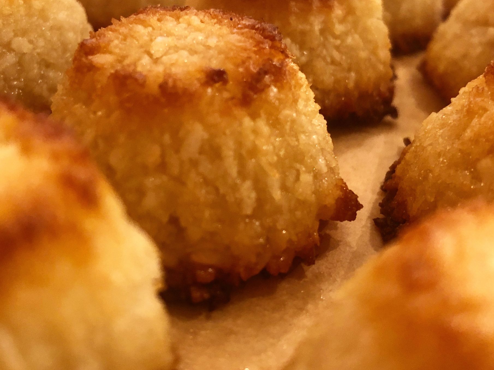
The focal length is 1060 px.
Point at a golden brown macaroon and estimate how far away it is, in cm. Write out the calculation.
Pixel: (208, 141)
Edge pixels: (109, 28), (306, 259)
Apparent size = √((306 - 109)² + (259 - 28)²) = 304 px
Physical size ≈ 4.4 cm
Depth = focal length · physical size / apparent size = 1060 · 4.4 / 304 = 15.3 cm
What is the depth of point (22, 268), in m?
0.112
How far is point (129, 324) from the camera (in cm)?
11.9
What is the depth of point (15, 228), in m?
0.113
